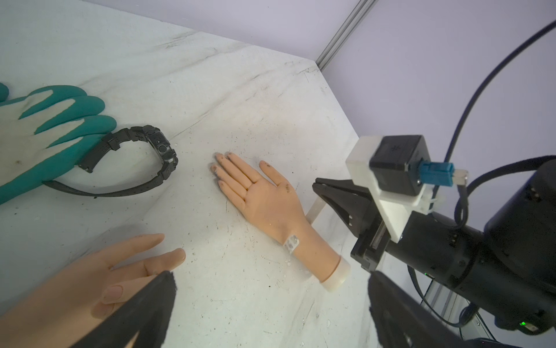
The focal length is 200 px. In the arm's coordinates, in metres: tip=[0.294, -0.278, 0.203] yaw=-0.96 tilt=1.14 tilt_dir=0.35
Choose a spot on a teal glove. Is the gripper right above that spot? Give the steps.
Teal glove: pixel (45, 135)
Spot straight below the gripper: (195, 302)
Offset right in the picture ≈ -0.191 m
Offset up in the picture ≈ 0.135 m
Picture right, in the arm's axes = (cos(yaw), sin(yaw)) = (cos(-0.96), sin(-0.96)) = (0.574, -0.819)
Picture up, in the arm's axes = (-sin(yaw), cos(yaw)) = (0.819, 0.574)
Move = offset right * picture right + offset up * picture up = -0.191 * (0.574, -0.819) + 0.135 * (0.819, 0.574) = (0.001, 0.234) m
Target = tip + move = (0.294, -0.278) + (0.001, 0.234) = (0.295, -0.044) m
Distance to move = sqrt(0.001^2 + 0.234^2) = 0.234 m
Lined up (within 0.02 m)? 0.234 >= 0.02, so no
